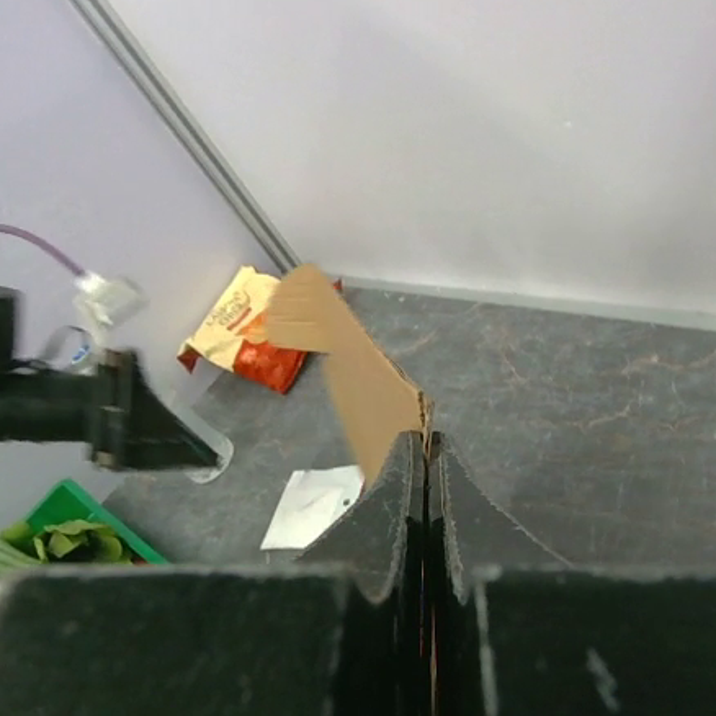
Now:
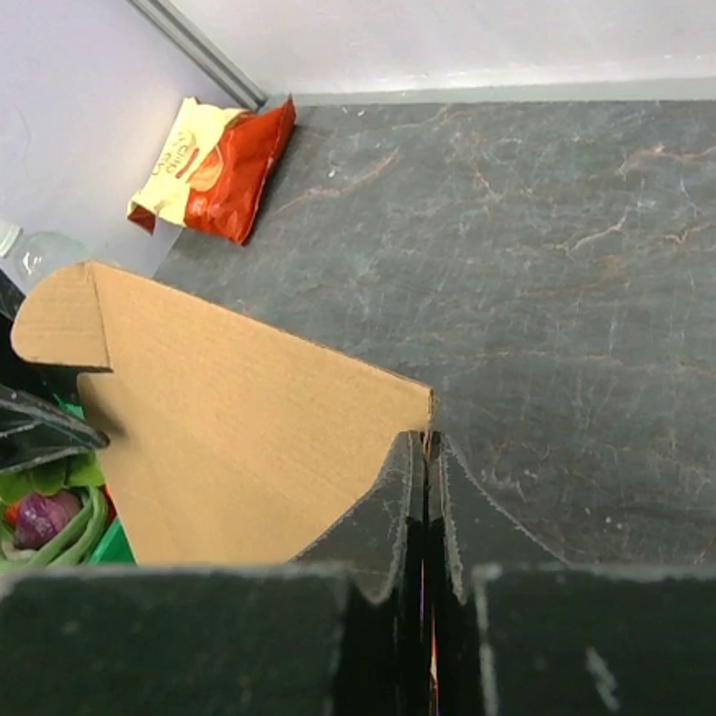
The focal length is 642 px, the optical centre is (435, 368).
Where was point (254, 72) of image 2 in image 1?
[304, 254]
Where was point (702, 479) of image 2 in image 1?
hidden
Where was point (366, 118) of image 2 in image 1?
[406, 304]
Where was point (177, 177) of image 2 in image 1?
[228, 329]
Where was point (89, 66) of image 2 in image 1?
[172, 231]
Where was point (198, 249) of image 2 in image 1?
[236, 392]
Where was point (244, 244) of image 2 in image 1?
[285, 393]
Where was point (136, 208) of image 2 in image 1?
[188, 349]
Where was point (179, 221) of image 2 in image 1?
[227, 366]
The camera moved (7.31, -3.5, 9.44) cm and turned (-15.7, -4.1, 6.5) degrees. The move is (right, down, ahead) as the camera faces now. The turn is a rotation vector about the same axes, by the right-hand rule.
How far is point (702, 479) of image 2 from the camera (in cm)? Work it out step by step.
Same point in image 1: hidden, so can't triangulate
Estimated depth ≈ 33.4 cm
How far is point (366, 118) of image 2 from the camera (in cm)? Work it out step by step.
Same point in image 1: (406, 304)
Lens distortion: small
Without the rotation = (406, 304) rotated by (15.7, 4.1, -6.5) degrees = (434, 118)
Parallax in x = 434 - 366 = 68 px
Pixels from centre = 434 - 435 = -1 px
Depth = (focal length × move right - pixels from centre × move ahead) / parallax = (642 × 7.31 - (-1) × 9.44) / 68 = (4693.02 - (-9.44)) / 68 = 4702.46 / 68 = 69.2 cm
